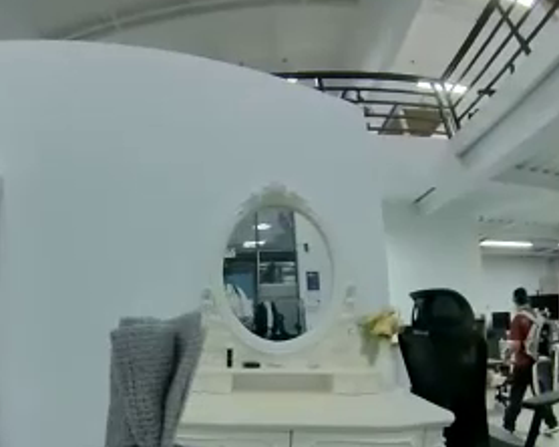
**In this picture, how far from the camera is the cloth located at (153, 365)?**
About 0.09m

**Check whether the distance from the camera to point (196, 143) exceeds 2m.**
No

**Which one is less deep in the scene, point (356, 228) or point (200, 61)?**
Point (356, 228)

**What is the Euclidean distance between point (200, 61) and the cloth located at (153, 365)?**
About 1.90m

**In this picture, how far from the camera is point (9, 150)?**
About 1.40m

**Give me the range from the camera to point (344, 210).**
About 1.44m

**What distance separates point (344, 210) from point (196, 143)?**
About 0.76m

